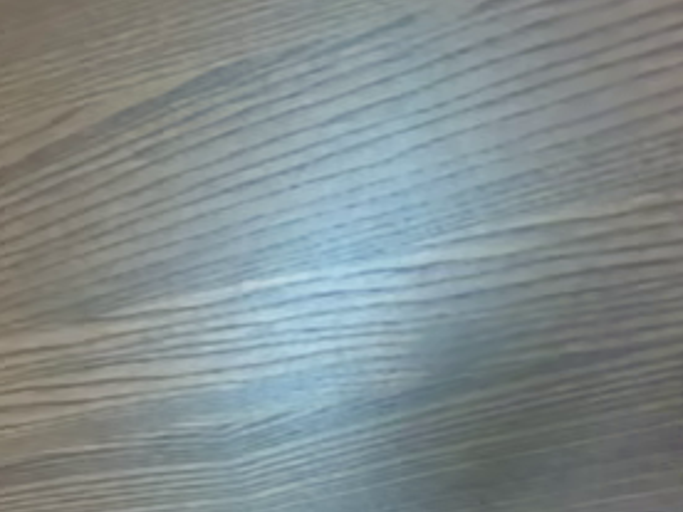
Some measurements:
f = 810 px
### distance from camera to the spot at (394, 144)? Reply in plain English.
Relative to the camera, the spot at (394, 144) sits at a depth of 432 millimeters.

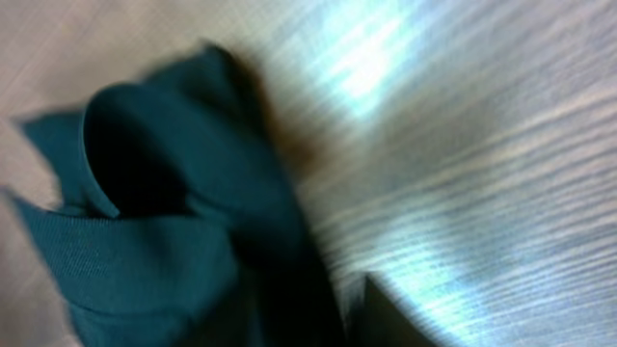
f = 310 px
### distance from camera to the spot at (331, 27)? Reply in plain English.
Relative to the camera, the spot at (331, 27) sits at a depth of 186 millimeters.

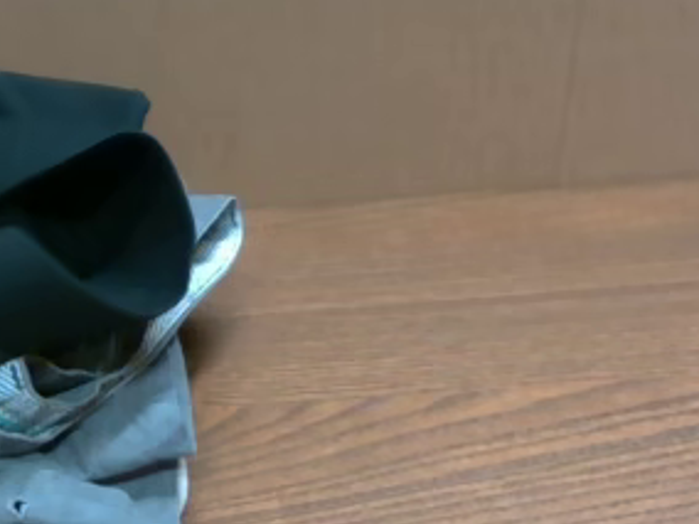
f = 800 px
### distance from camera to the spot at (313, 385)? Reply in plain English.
Relative to the camera, the spot at (313, 385) sits at a depth of 415 millimeters.

